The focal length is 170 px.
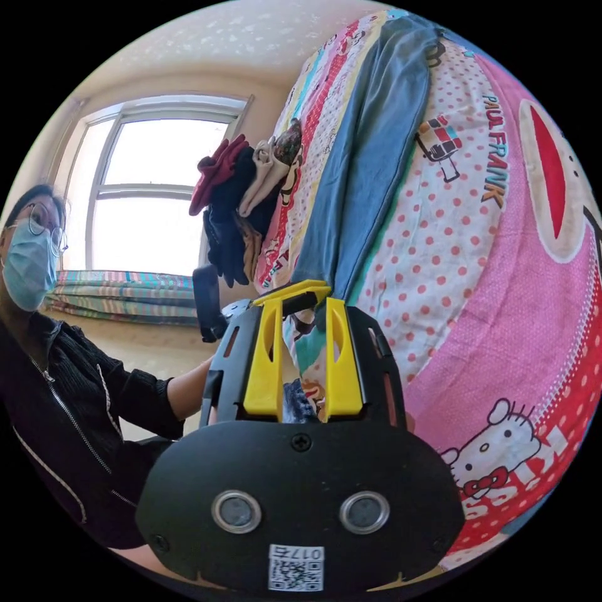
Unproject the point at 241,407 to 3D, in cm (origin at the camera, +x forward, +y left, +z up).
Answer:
(5.9, 2.4, -3.9)

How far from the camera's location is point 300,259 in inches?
11.73

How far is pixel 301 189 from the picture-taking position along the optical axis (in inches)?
13.68

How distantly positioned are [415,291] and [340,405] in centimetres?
12.9

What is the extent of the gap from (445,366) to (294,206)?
41.6 cm

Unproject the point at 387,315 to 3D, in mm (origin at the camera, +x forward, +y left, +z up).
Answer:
(161, -84, -9)

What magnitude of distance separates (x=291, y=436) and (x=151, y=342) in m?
1.496

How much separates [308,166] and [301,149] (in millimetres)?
124

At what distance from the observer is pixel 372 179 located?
0.173 meters

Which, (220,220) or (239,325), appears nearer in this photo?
(239,325)

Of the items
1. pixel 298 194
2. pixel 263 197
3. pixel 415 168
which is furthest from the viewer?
pixel 263 197

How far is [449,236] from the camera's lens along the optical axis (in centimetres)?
11.2

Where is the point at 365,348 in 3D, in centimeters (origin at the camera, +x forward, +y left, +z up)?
(8.1, -3.1, -2.1)

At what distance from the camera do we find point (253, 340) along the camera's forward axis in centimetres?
8.5

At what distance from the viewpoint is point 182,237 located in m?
1.226

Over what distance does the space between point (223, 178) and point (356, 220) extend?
17.93 inches

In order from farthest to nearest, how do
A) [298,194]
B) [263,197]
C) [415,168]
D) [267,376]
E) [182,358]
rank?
[182,358]
[263,197]
[298,194]
[415,168]
[267,376]

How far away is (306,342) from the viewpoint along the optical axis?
25.7 cm

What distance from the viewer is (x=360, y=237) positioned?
0.639 ft

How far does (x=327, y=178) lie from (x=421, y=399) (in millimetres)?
327

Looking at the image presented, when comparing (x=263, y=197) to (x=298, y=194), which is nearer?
(x=298, y=194)

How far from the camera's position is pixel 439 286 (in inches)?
4.72

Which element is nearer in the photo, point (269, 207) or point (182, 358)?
point (269, 207)
